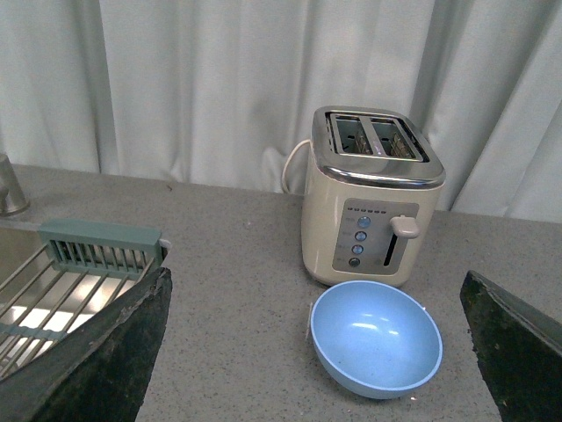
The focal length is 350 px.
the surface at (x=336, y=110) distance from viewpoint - 21 inches
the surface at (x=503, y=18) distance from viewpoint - 19 inches
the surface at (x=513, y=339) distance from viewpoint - 3 inches
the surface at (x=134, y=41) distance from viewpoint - 21 inches
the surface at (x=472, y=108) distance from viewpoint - 22 inches
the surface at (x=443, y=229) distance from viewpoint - 24 inches
